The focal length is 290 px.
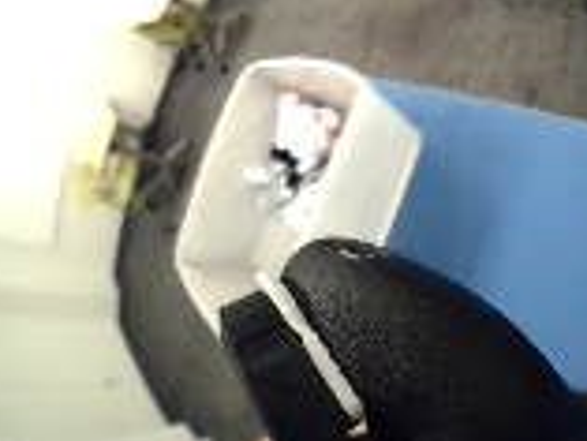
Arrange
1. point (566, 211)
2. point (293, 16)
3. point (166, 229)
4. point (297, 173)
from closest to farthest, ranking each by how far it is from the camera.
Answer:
point (566, 211) → point (297, 173) → point (293, 16) → point (166, 229)

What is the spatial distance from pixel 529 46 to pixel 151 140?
2.924 metres

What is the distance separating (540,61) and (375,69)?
736 millimetres

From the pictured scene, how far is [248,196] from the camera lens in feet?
1.594

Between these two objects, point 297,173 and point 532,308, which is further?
point 297,173

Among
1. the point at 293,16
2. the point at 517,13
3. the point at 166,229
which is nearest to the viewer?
the point at 517,13

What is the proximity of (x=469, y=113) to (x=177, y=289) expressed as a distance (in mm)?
2178

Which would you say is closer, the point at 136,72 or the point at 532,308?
the point at 532,308

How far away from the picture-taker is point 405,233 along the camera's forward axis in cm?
37.8

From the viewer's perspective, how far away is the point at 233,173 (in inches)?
17.86

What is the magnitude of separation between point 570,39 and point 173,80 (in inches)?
117.64

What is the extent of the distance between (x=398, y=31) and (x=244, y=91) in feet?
3.822

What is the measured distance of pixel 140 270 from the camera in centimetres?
249.3

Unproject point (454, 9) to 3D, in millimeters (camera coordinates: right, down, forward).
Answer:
(737, -910, 940)

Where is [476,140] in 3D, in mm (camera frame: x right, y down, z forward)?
(235, -90, 319)

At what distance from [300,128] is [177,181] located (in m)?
1.970

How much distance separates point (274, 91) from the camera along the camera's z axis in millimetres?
422

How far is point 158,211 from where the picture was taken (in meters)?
2.312

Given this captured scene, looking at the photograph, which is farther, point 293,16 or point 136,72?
point 136,72

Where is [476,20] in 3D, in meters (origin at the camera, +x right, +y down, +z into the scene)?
(0.797, -0.806, 0.881)

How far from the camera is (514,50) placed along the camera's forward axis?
79.5 cm

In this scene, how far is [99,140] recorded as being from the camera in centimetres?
185.7

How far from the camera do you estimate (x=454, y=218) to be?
33.9cm
